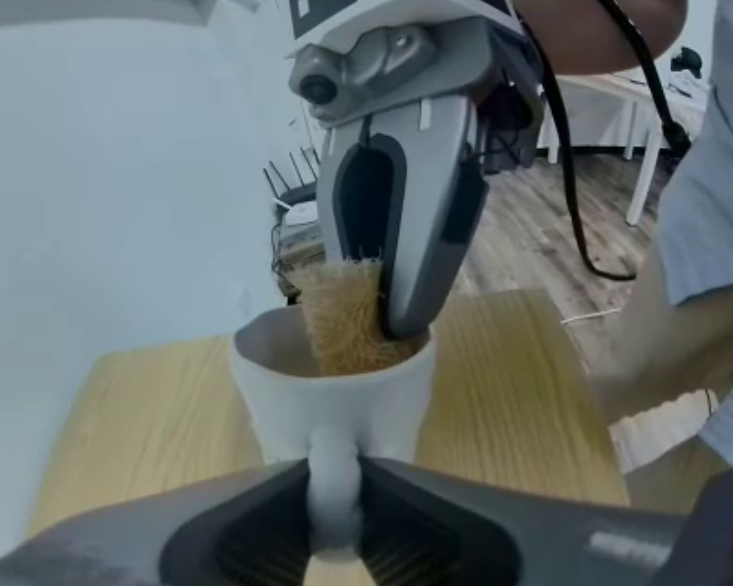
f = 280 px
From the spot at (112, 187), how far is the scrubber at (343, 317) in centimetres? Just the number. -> 60.0
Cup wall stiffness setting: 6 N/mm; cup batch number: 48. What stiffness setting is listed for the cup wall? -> 6 N/mm
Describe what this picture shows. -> One gripper holds a white cup by its handle above a wooden surface while another gripper holds a tan, bristly item inside the cup, with a person standing at the right.
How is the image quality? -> It is somewhat soft and hazy, with cool, muted lighting.
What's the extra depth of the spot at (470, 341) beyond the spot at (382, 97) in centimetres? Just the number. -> 11.4
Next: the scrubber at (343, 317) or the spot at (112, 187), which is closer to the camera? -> scrubber at (343, 317)
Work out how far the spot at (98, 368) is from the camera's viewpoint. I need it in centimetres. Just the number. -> 30.1
